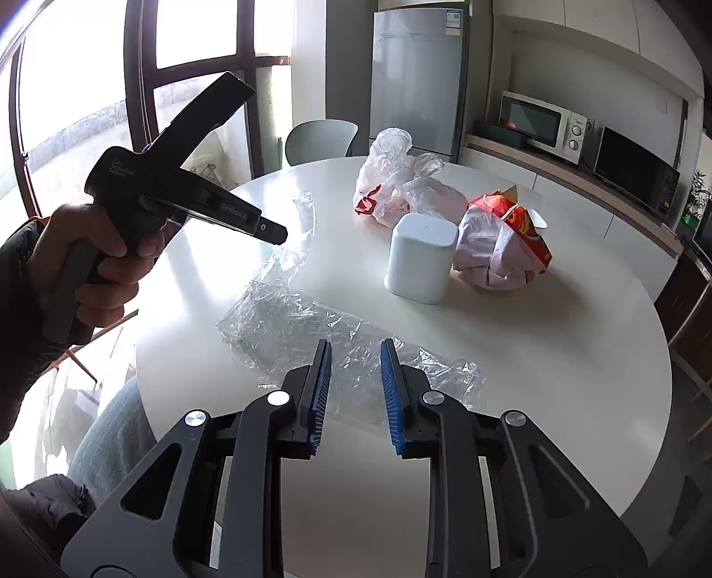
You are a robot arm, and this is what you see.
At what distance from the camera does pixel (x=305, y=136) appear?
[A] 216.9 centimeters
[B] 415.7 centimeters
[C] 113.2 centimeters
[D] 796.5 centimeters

C

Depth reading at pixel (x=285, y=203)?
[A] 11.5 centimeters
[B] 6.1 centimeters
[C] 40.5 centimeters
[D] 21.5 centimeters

C

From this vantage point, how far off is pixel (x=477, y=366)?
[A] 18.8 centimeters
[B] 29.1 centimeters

A

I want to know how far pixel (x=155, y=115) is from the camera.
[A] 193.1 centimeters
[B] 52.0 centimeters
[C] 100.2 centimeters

C

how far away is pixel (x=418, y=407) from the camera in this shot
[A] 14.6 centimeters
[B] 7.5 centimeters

B

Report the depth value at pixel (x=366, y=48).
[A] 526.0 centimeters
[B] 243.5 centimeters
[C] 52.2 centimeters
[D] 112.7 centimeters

D

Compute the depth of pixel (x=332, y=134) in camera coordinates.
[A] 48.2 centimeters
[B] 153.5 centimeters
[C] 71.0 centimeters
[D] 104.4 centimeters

D

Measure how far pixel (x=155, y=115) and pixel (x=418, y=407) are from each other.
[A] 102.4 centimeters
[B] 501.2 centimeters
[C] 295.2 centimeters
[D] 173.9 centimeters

D

